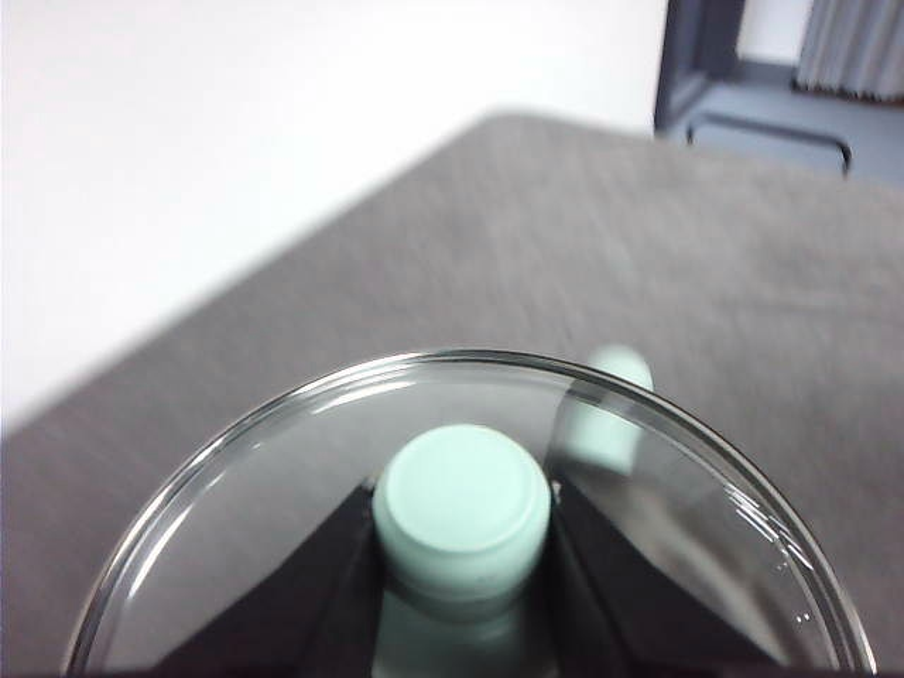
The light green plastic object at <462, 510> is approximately 2.9cm in width.
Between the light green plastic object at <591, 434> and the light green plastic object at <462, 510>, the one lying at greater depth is the light green plastic object at <591, 434>.
